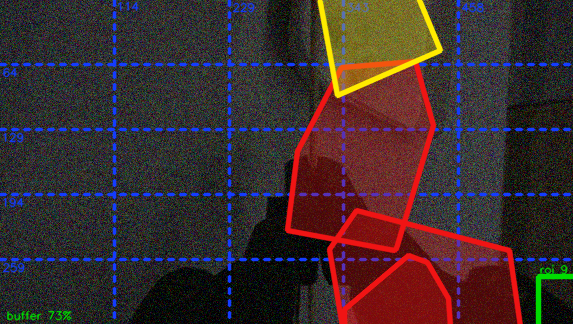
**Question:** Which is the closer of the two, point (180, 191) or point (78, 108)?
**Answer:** point (78, 108)

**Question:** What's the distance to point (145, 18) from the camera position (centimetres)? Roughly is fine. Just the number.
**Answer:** 10

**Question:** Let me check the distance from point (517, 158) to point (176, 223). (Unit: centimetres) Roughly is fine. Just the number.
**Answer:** 146

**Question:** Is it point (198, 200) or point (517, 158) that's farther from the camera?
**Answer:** point (517, 158)

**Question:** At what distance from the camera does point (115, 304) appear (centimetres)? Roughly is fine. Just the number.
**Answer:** 9

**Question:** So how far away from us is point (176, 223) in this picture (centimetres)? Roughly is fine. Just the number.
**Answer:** 11

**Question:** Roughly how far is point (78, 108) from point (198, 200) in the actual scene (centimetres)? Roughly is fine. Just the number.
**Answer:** 5

